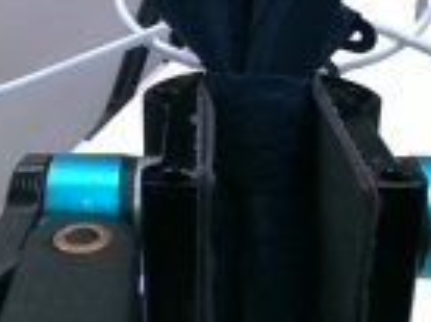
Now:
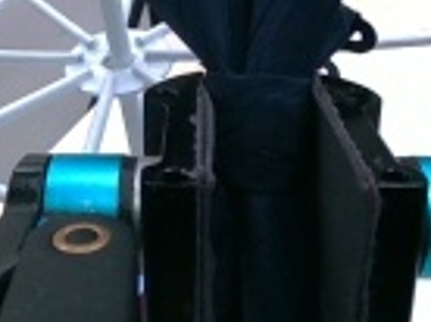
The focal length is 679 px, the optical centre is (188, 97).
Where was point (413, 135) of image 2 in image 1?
out of view
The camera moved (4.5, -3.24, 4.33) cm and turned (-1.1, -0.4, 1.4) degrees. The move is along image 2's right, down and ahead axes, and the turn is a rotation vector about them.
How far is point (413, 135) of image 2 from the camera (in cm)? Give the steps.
Same point in image 1: out of view, so can't triangulate
Estimated depth ~ 42.7 cm
